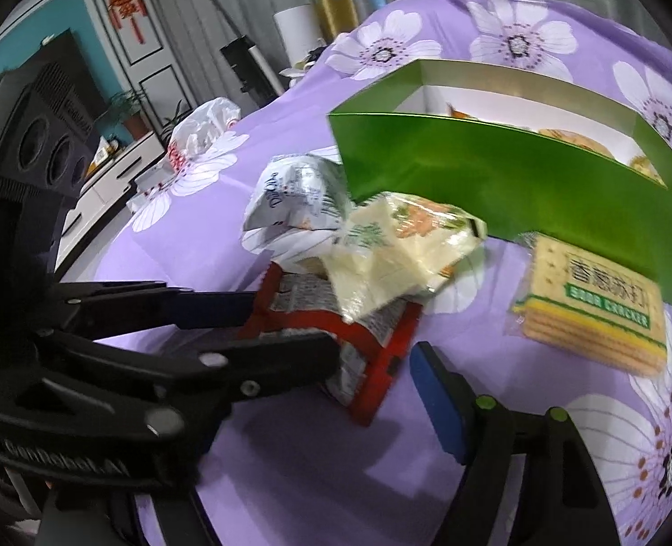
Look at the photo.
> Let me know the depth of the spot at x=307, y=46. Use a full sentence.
In camera coordinates, the spot at x=307, y=46 has a depth of 811 mm.
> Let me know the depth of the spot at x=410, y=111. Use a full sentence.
In camera coordinates, the spot at x=410, y=111 has a depth of 237 mm.
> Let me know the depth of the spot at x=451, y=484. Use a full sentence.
In camera coordinates, the spot at x=451, y=484 has a depth of 74 mm.
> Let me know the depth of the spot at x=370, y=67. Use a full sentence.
In camera coordinates, the spot at x=370, y=67 has a depth of 442 mm.
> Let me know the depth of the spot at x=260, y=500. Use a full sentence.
In camera coordinates, the spot at x=260, y=500 has a depth of 82 mm.
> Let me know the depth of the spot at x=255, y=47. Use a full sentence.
In camera coordinates, the spot at x=255, y=47 has a depth of 908 mm.
